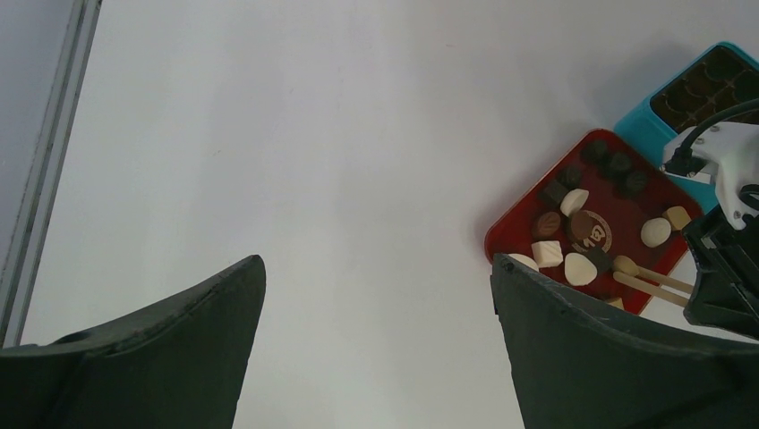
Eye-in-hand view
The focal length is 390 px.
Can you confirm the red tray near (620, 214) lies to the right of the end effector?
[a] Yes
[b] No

[a]

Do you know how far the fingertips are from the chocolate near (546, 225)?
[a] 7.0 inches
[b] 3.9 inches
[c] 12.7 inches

[c]

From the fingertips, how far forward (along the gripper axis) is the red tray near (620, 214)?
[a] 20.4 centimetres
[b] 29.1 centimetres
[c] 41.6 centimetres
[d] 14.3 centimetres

[a]

